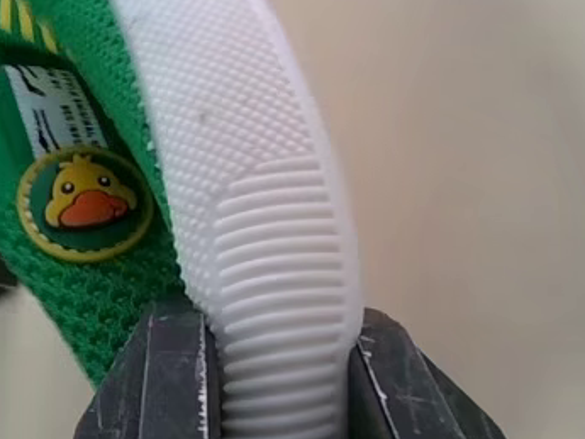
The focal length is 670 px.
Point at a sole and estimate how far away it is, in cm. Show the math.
Pixel: (265, 239)
Edge pixels: (171, 221), (342, 176)
Size in pixels = sqrt((342 - 171)**2 + (221 - 176)**2) = 177 px
Actual size ~ 2.1 cm
Depth = focal length * actual size / size in pixels = 670 * 2.1 / 177 = 7.9 cm
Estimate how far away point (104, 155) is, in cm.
11.0
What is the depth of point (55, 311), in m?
0.108
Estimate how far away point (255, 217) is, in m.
0.076
